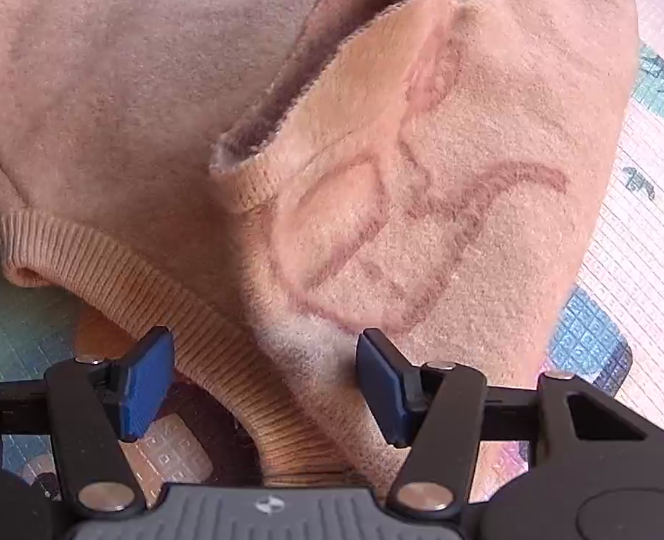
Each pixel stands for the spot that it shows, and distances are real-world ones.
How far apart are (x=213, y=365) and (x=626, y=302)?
0.194m

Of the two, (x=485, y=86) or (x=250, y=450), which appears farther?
(x=485, y=86)

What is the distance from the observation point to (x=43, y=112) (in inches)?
7.90

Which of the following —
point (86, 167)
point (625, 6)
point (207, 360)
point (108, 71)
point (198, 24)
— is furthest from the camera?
point (625, 6)

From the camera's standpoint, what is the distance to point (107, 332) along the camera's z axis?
0.179 m

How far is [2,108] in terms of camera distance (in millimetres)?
199

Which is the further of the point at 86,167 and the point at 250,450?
the point at 86,167

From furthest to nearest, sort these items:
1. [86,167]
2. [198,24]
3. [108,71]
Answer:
[198,24], [108,71], [86,167]

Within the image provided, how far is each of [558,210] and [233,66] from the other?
0.158 metres

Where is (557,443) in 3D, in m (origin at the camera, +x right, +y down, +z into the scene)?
(0.033, 0.026, 0.072)

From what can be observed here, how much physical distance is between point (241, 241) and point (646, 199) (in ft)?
0.795

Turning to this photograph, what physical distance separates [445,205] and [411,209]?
14mm

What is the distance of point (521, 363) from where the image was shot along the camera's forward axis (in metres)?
0.173

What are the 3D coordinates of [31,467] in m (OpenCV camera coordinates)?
(-0.096, 0.069, 0.151)

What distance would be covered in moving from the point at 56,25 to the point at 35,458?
20.9 centimetres

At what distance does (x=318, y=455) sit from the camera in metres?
0.161

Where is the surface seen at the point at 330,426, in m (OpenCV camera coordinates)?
(0.000, 0.046, 0.154)

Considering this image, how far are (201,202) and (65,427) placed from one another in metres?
0.134

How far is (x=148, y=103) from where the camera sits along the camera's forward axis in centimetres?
21.4

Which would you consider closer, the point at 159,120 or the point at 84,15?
the point at 159,120

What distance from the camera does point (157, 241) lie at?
185 millimetres

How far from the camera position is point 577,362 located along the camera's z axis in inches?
8.50

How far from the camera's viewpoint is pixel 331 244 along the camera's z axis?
17.8 centimetres
